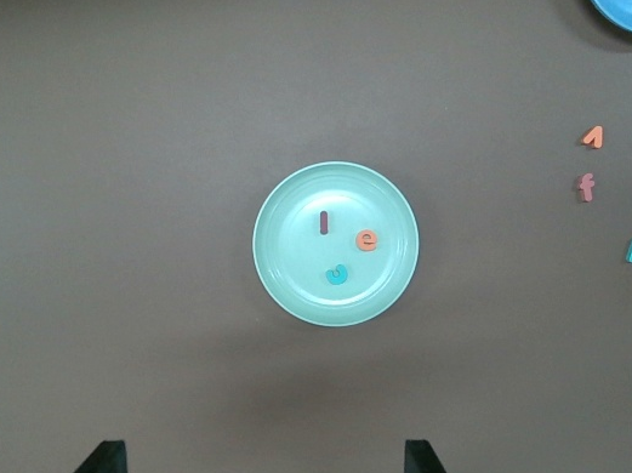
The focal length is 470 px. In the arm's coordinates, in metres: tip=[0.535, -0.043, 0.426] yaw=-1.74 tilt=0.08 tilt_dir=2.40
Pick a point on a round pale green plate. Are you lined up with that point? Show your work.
Round pale green plate: pixel (295, 257)
Going straight down, the gripper lands at: (303, 269)
Gap right in the image ≈ -0.011 m
Gap up in the image ≈ 0.014 m
Image right, in the arm's axes = (cos(yaw), sin(yaw)) = (cos(-1.74), sin(-1.74)) = (-0.168, -0.986)
Image up, in the arm's axes = (-sin(yaw), cos(yaw)) = (0.986, -0.168)
Move = gap right × image right + gap up × image up = -0.011 × (-0.168, -0.986) + 0.014 × (0.986, -0.168) = (0.016, 0.008) m
Target = tip + move = (0.535, -0.043) + (0.016, 0.008) = (0.551, -0.035) m
Distance to move = √(0.016² + 0.008²) = 0.018 m
Lined up (within 0.02 m)? 0.018 < 0.02, so yes
